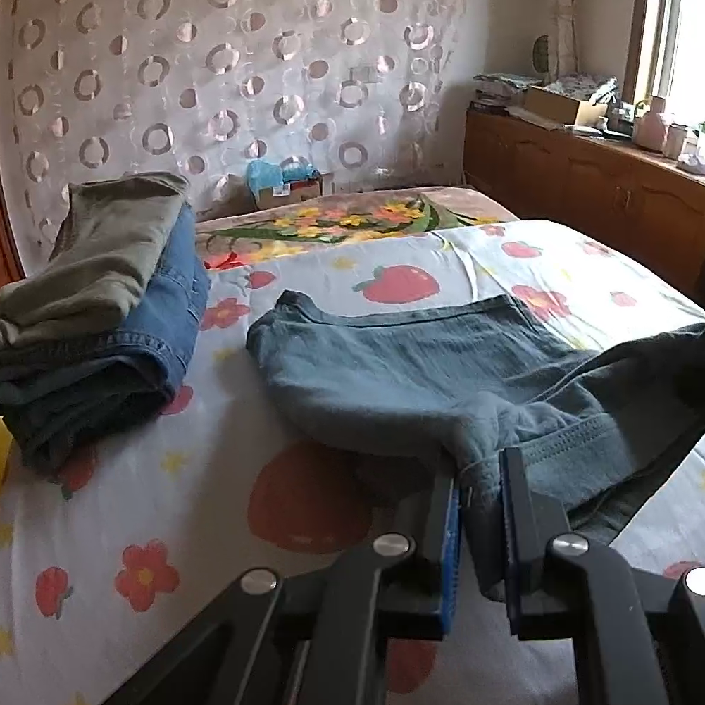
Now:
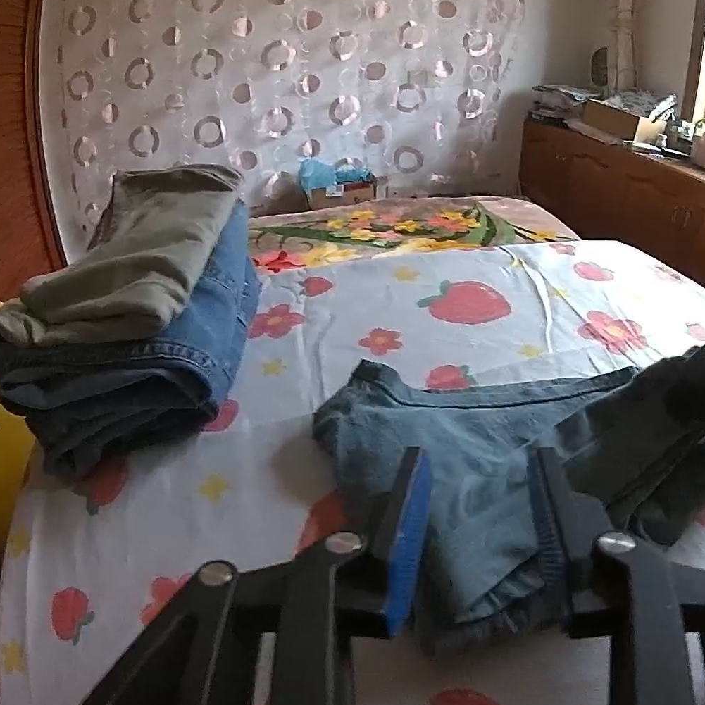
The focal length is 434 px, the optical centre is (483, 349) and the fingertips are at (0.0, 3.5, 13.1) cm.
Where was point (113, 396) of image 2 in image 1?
[82, 386]
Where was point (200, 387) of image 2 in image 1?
[157, 370]
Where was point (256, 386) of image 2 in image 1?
[208, 372]
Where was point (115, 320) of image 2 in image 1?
[81, 316]
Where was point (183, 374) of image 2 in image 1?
[142, 359]
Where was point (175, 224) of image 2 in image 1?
[130, 228]
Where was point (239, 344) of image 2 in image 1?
[191, 335]
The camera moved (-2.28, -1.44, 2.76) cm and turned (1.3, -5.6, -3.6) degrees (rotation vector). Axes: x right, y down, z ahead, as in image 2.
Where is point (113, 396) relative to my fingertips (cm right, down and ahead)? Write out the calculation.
Same point in image 1: (82, 386)
Lens distortion: too large to triangulate
Estimated depth: about 17.7 cm
Right of the camera: about -21.0 cm
Down from the camera: about 2.7 cm
Offset = (right, down, depth) - fingertips = (-21.0, 2.7, 17.7) - (0.0, 3.5, 13.1) = (-21.0, -0.8, 4.6) cm
Is that point where the fingertips would close? no
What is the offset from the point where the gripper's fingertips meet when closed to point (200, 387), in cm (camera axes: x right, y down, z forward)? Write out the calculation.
Same point in image 1: (157, 370)
Lens distortion: too large to triangulate
Estimated depth: about 20.0 cm
Right of the camera: about -15.5 cm
Down from the camera: about 2.0 cm
Offset = (right, down, depth) - fingertips = (-15.5, 2.0, 20.0) - (0.0, 3.5, 13.1) = (-15.5, -1.5, 6.9) cm
Is that point where the fingertips would close? no
